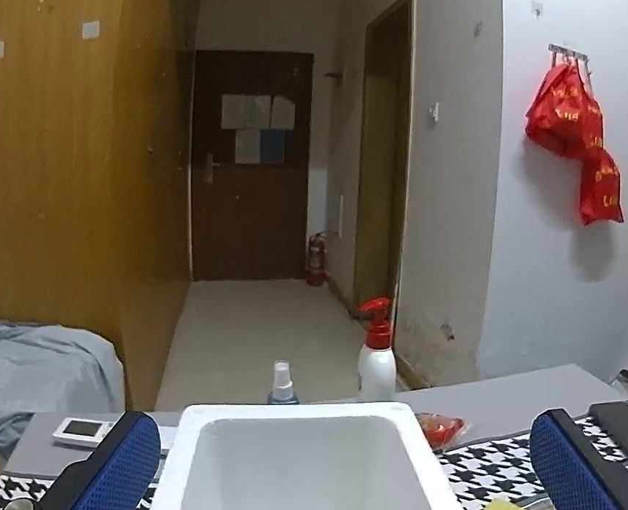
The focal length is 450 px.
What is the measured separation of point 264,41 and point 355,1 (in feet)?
3.187

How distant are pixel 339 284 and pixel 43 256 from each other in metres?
2.526

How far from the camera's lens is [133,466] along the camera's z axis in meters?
0.092

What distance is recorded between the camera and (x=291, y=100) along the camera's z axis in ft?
12.489

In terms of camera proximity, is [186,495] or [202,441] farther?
[202,441]

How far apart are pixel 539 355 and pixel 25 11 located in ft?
7.563

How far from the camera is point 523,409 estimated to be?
23.35 inches

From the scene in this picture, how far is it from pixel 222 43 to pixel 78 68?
8.878 ft

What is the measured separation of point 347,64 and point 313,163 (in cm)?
99.8

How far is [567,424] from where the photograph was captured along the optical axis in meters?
0.089

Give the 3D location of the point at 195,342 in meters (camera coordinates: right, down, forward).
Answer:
(-0.736, 0.530, 2.674)

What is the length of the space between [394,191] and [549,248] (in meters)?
1.248

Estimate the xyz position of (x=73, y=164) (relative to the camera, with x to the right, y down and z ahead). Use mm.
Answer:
(-771, -298, 1274)

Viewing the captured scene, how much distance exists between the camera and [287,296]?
361.5 centimetres

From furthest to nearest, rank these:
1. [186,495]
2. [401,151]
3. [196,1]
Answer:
[196,1] → [401,151] → [186,495]

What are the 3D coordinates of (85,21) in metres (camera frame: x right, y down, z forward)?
(-0.747, -0.762, 1.176)

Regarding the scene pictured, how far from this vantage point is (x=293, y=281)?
405.0 centimetres

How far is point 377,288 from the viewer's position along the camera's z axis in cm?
305.4

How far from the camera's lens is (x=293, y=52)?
3.714 m

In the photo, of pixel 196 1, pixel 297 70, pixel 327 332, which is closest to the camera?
pixel 327 332

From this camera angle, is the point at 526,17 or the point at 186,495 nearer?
the point at 186,495

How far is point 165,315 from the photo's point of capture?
2433 millimetres

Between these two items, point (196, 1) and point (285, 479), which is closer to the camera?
point (285, 479)
